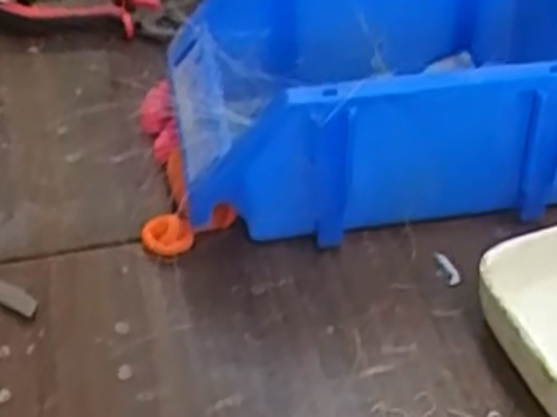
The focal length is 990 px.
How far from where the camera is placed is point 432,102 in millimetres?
383

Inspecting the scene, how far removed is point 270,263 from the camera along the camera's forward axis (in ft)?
1.37

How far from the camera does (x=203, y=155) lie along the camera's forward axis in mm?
412

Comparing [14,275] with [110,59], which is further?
[110,59]

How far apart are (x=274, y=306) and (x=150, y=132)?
0.12 m

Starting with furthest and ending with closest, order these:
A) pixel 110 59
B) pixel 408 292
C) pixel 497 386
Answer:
1. pixel 110 59
2. pixel 408 292
3. pixel 497 386

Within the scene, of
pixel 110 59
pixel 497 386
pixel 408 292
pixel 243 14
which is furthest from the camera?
pixel 110 59

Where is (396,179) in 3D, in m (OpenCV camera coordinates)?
(0.049, -0.012, 0.412)

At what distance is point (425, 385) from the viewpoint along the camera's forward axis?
0.37 meters

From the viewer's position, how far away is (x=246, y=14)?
0.46m

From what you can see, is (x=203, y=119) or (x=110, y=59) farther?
(x=110, y=59)

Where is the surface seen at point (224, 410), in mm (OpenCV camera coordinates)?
(-20, 74, 363)

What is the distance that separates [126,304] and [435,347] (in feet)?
0.41

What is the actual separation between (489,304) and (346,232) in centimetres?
8.3

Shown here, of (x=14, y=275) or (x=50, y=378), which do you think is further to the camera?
(x=14, y=275)

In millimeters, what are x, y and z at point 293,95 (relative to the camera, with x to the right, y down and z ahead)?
(5, -42, 368)

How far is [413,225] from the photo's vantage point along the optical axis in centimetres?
43.2

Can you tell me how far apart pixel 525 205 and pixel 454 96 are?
0.07 meters

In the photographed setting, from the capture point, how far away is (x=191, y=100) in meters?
0.42

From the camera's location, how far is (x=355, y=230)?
1.403 ft

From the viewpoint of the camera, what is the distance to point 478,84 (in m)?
0.38

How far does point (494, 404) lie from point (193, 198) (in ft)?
0.50

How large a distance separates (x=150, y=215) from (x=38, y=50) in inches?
6.01
